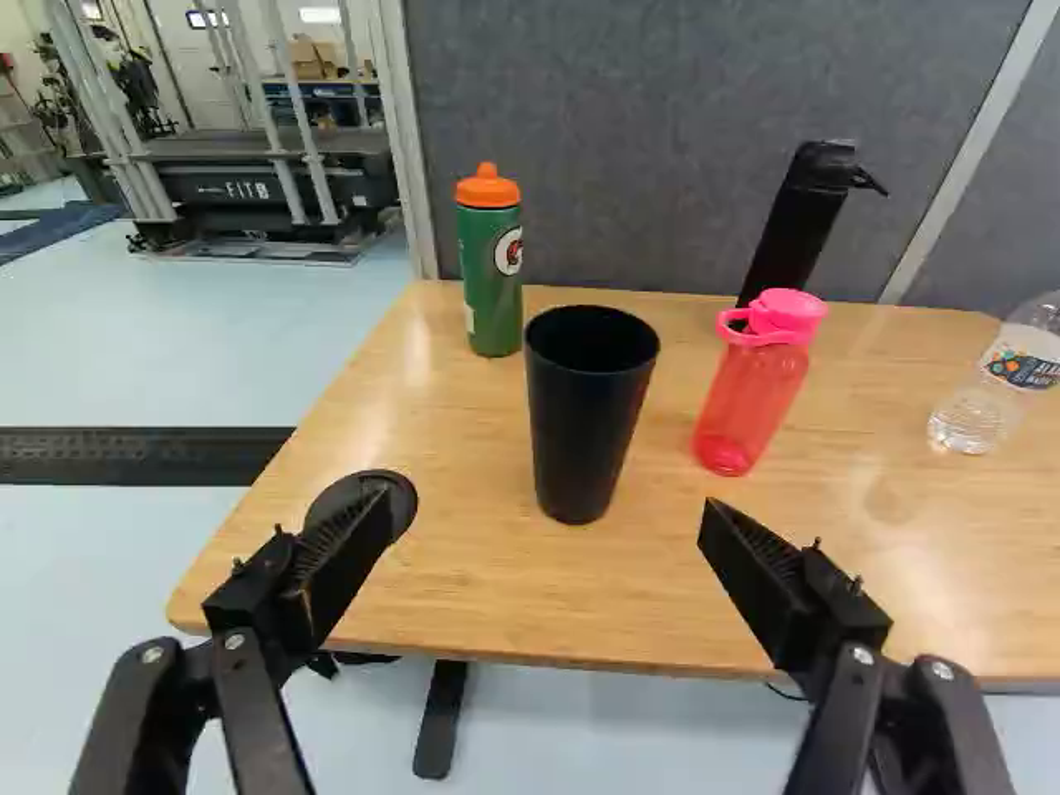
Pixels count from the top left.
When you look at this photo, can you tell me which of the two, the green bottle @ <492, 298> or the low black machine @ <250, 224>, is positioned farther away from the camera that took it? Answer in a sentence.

Out of the green bottle @ <492, 298> and the low black machine @ <250, 224>, the one further from the camera is the low black machine.

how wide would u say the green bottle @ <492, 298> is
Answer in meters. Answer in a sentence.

The true width of the green bottle @ <492, 298> is 0.07m.

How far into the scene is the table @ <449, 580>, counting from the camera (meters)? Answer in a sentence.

In camera coordinates, the table @ <449, 580> has a depth of 0.30m.

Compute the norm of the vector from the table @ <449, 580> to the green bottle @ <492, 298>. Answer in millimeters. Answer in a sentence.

The straight-line distance between the table @ <449, 580> and the green bottle @ <492, 298> is 319mm.

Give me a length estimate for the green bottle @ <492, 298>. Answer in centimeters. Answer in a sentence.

At full length, the green bottle @ <492, 298> measures close to 22cm.

